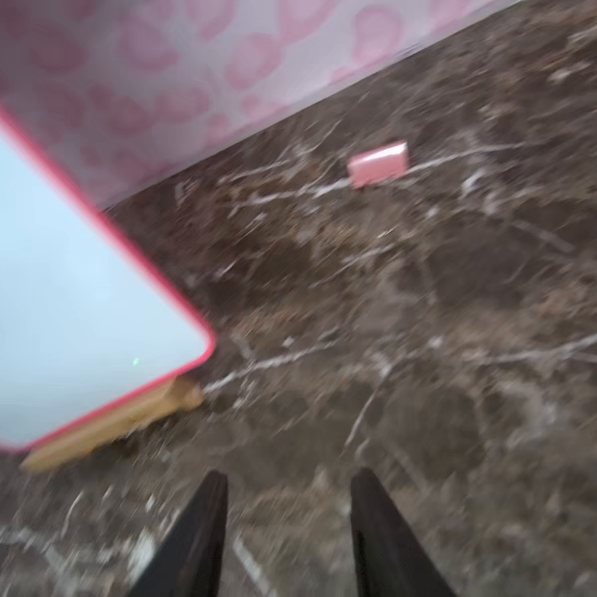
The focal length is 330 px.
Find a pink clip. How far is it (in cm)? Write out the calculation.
Position in the image: (381, 164)
Edge pixels: (349, 174), (407, 157)
Span in pixels = √((407 − 349)² + (174 − 157)²) = 60 px
Real span ≈ 5.3 cm
Distance = focal length × real span ÷ span in pixels = 330 × 5.3 ÷ 60 = 29.1 cm
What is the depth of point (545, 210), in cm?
24.9
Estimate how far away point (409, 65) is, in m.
0.352
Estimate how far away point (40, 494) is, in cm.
39.4
